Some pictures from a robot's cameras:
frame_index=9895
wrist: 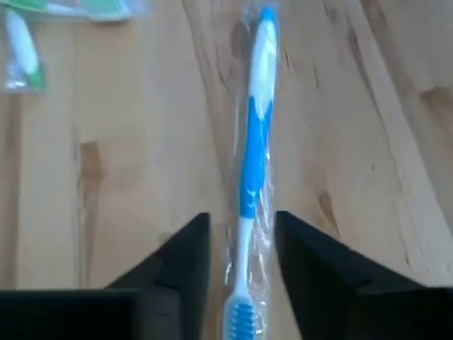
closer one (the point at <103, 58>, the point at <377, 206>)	point at <377, 206>
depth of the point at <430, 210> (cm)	13.5
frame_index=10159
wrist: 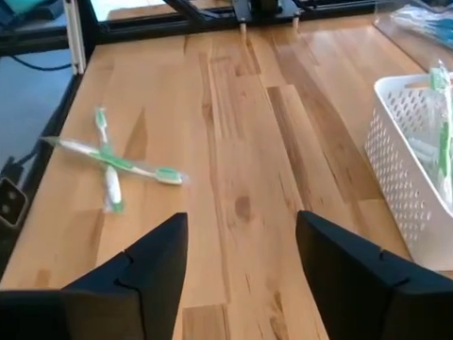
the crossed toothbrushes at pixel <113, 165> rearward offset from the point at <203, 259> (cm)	7.9
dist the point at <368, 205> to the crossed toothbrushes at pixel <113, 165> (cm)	29.8
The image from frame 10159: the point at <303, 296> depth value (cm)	26.9
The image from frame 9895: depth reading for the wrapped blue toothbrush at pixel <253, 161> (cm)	14.9
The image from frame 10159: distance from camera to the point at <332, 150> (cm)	38.4
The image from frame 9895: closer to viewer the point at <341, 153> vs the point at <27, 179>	point at <341, 153>
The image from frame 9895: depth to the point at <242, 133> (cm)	16.2
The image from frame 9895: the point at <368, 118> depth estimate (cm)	15.0
